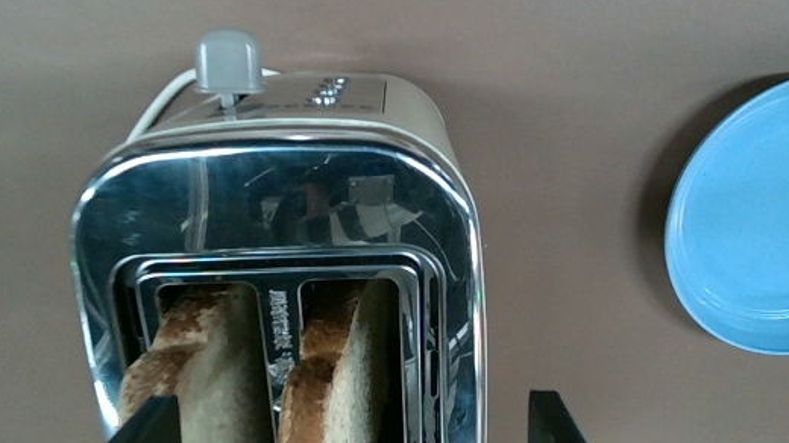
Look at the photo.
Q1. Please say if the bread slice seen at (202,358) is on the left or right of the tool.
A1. Left.

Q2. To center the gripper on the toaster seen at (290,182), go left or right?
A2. Left.

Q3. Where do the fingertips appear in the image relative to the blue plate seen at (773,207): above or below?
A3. Below.

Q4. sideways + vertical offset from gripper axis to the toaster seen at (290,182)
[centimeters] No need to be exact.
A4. Left 3 cm, up 6 cm.

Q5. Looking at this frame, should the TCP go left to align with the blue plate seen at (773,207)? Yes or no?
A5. No.

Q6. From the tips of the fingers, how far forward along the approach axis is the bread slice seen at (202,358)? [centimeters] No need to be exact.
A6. 4 cm.

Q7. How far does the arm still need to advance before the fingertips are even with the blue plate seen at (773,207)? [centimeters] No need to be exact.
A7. 23 cm.

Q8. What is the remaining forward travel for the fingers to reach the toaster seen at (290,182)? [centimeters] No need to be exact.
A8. 4 cm.

